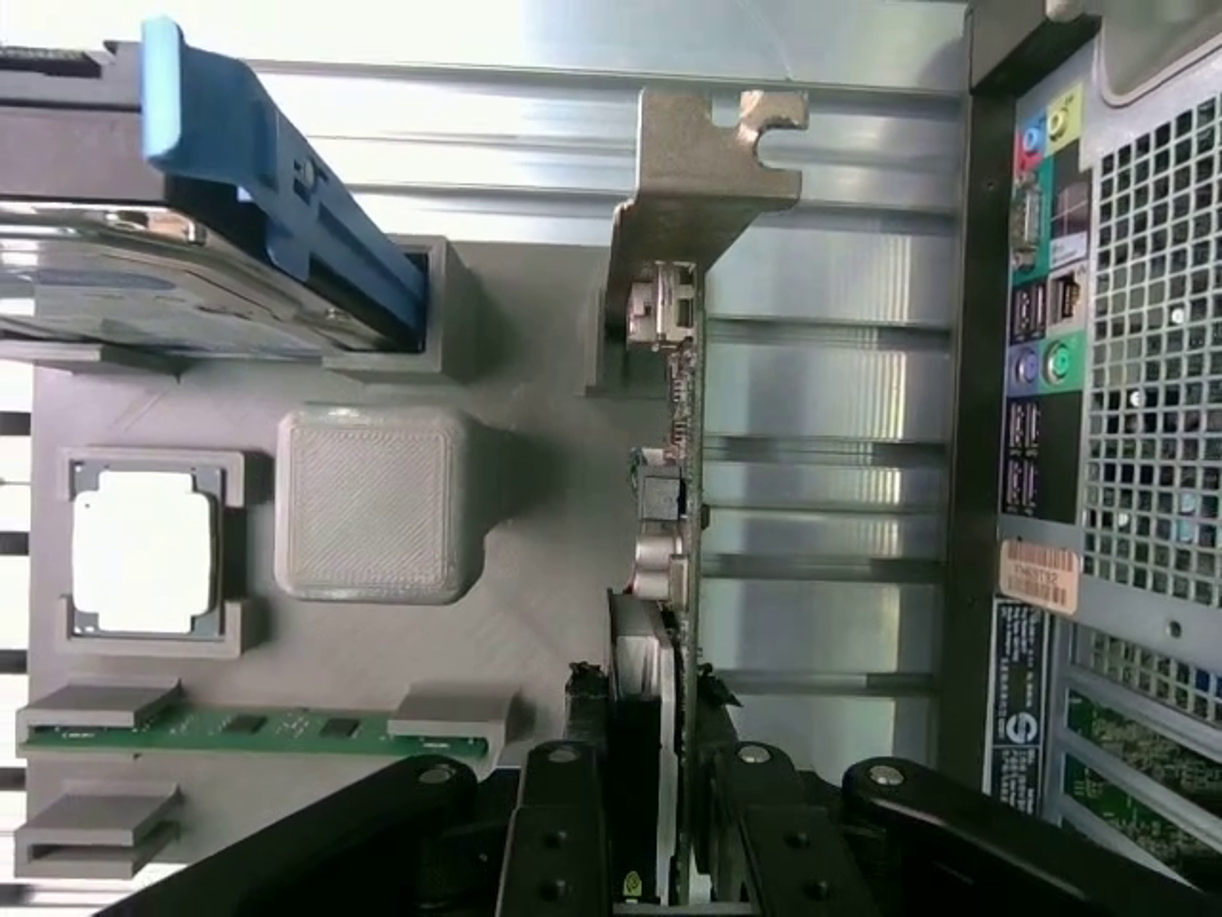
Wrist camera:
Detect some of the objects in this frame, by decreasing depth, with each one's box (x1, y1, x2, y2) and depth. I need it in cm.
1. gray plastic block: [388, 682, 516, 760]; 23.6 cm
2. gray plastic block: [57, 447, 263, 659]; 23.3 cm
3. green RAM module: [23, 703, 489, 758]; 22.9 cm
4. gray plastic block: [17, 676, 183, 743]; 22.8 cm
5. gray plastic block: [15, 783, 181, 881]; 22.3 cm
6. gray plastic block: [323, 237, 483, 386]; 21.9 cm
7. gray plastic block: [577, 288, 666, 401]; 21.5 cm
8. gray plastic block: [0, 340, 183, 376]; 20.7 cm
9. gray plastic block: [275, 405, 498, 606]; 10.6 cm
10. hard drive: [0, 19, 428, 359]; 9.5 cm

